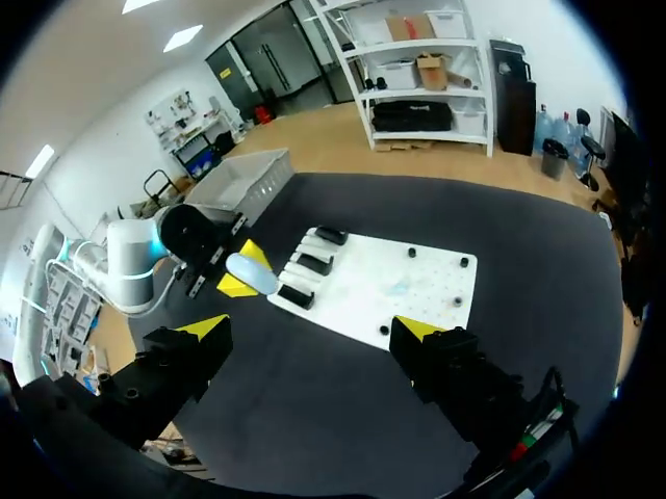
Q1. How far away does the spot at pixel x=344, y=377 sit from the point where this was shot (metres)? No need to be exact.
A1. around 0.24 m

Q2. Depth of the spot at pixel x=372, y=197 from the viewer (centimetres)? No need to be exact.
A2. around 42 cm

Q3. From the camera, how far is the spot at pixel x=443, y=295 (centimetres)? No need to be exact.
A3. around 25 cm

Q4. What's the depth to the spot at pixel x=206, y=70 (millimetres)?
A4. around 3208 mm

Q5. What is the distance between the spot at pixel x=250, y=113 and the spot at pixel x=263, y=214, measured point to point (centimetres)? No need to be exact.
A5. around 482 cm

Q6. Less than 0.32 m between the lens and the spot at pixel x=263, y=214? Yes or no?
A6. no

